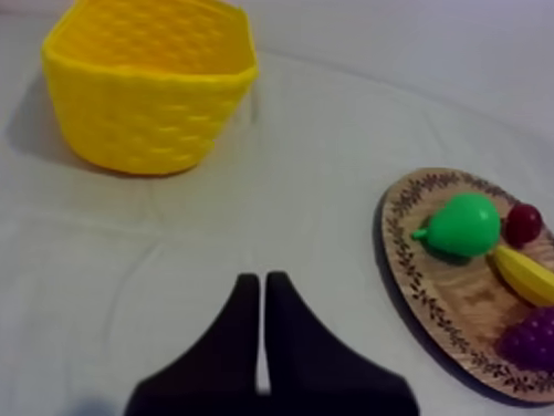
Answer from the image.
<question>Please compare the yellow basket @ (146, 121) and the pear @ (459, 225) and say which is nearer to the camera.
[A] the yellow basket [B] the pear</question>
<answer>[A]</answer>
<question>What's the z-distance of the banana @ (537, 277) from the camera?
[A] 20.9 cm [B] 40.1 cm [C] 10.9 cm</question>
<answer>[B]</answer>
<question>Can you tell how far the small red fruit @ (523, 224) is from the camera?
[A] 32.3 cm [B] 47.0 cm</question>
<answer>[B]</answer>
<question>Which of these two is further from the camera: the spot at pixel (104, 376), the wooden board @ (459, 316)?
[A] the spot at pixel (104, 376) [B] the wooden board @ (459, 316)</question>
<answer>[B]</answer>
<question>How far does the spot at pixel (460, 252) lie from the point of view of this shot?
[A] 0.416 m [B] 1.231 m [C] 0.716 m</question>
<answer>[A]</answer>
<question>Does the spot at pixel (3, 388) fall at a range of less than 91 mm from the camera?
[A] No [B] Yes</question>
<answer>[A]</answer>
